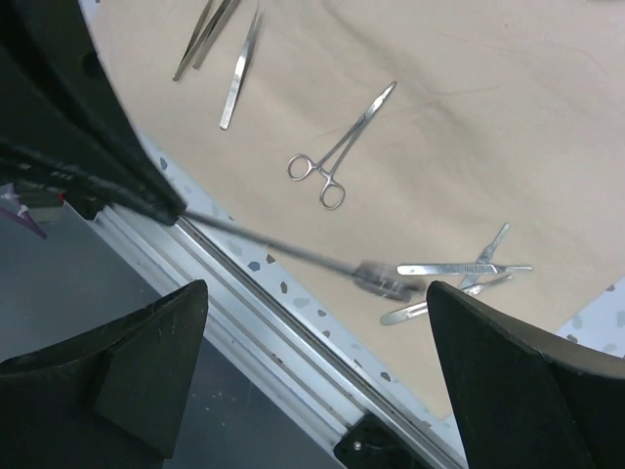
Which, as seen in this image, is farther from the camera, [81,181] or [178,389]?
[81,181]

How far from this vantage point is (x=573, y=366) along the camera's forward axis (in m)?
0.064

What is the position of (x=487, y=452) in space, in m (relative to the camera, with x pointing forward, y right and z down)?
(0.096, 0.042, 0.053)

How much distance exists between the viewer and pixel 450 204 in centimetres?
37.3

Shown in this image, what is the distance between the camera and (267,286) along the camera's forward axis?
44.4 centimetres

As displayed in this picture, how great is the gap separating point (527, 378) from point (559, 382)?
0.010 m

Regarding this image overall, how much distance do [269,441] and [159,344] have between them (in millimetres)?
426

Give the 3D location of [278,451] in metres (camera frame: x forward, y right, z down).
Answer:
(0.468, -0.051, 0.259)

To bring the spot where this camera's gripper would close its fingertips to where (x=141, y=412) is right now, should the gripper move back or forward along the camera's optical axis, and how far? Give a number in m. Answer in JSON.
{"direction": "back", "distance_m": 0.056}

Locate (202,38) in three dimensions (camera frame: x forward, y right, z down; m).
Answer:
(0.416, -0.129, -0.221)

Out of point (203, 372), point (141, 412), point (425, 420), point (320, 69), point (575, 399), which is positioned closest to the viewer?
point (575, 399)

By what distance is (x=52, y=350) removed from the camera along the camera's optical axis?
0.253ft

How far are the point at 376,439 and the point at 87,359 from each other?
419mm

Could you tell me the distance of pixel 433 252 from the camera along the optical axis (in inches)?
15.12

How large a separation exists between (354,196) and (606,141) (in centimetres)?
22.8

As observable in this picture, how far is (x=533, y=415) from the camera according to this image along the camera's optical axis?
75mm

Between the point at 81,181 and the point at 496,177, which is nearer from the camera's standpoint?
the point at 81,181

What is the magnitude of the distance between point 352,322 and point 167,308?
1.074ft

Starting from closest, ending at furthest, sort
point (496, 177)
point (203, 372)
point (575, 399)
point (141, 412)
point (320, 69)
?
point (575, 399) < point (141, 412) < point (496, 177) < point (320, 69) < point (203, 372)

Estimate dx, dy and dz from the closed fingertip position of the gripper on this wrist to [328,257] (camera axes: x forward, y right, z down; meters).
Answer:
(0.266, 0.010, 0.000)

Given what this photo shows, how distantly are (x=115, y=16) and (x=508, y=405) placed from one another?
0.548m

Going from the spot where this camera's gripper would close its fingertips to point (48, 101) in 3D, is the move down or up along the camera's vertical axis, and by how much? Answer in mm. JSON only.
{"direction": "up", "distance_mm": 60}

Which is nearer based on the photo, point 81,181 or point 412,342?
point 81,181

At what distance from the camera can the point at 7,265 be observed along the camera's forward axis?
0.550m

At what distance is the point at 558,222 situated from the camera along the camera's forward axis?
1.144ft

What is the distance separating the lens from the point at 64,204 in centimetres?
50.5

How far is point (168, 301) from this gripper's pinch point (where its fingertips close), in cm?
5.6
